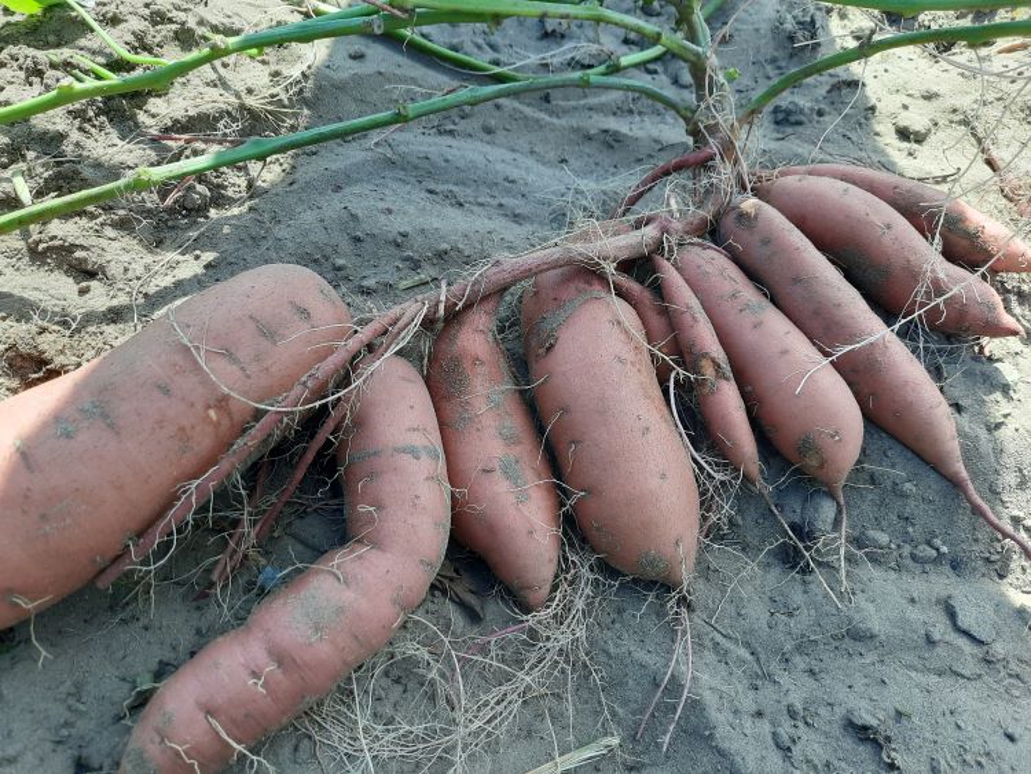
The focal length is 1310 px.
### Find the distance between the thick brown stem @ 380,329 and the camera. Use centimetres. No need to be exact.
61 centimetres

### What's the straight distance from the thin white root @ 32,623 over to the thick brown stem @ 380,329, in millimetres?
199 millimetres

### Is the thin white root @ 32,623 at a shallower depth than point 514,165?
Yes

